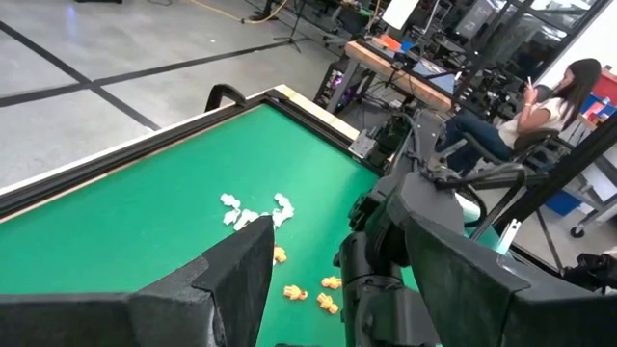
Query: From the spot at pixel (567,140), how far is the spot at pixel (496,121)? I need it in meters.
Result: My estimate is 0.725m.
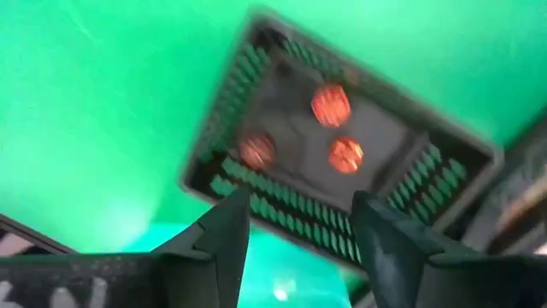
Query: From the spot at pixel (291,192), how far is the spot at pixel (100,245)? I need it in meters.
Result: My estimate is 0.201m.
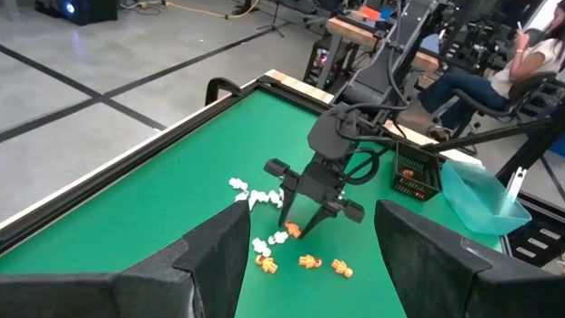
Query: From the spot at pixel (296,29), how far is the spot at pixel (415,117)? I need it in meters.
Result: My estimate is 2.602m.
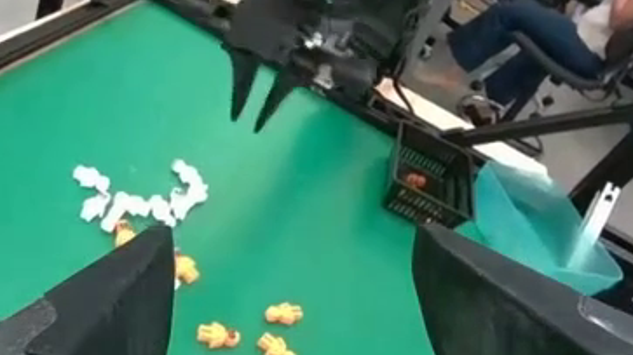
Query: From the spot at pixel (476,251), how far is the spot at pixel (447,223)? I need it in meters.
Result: My estimate is 0.615m.
